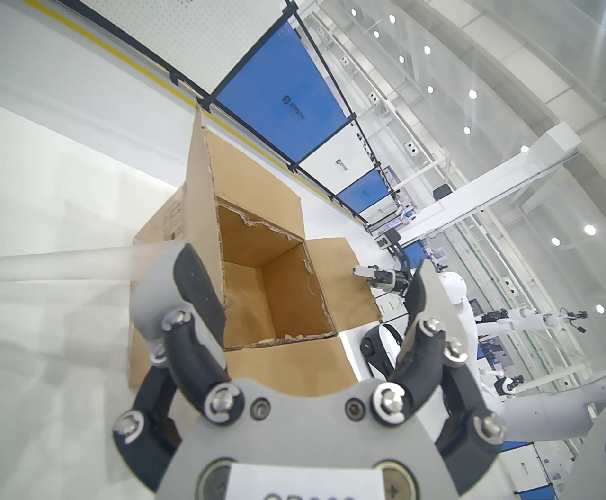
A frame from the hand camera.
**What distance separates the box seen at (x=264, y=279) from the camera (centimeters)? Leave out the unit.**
59.1

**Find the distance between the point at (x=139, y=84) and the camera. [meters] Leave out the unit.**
1.501

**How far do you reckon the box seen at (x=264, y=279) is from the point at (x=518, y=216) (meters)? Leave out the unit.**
7.129

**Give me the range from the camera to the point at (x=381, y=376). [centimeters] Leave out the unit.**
206.8

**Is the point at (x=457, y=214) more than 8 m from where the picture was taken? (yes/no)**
no

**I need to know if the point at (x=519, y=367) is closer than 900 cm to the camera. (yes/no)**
yes

